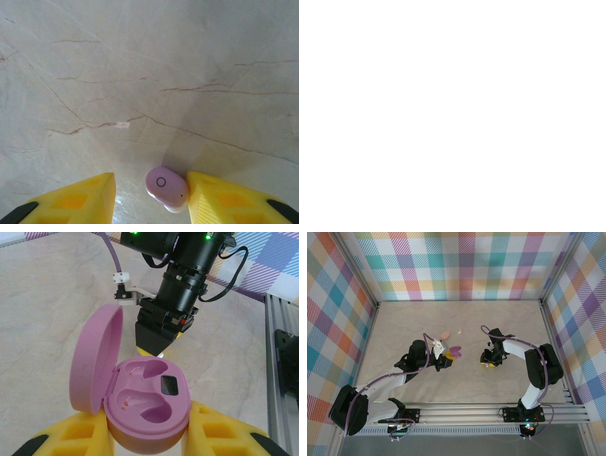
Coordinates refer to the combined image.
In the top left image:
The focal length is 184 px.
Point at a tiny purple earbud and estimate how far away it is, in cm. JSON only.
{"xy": [166, 186], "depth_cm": 8.7}
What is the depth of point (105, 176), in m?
0.084
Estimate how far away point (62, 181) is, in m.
0.135
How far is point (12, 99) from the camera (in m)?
0.110
